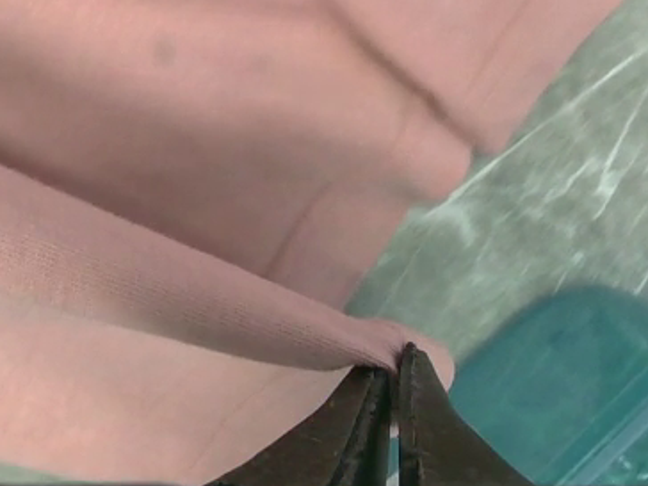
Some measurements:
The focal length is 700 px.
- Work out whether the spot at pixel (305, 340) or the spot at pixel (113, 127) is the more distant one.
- The spot at pixel (113, 127)
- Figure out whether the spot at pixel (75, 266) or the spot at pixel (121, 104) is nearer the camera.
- The spot at pixel (75, 266)
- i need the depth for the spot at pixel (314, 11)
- 177 millimeters
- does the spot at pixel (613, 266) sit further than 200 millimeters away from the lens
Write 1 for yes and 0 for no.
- 1
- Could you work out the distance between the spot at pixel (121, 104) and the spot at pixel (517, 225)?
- 144 millimeters
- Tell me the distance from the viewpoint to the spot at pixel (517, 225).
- 251 millimeters
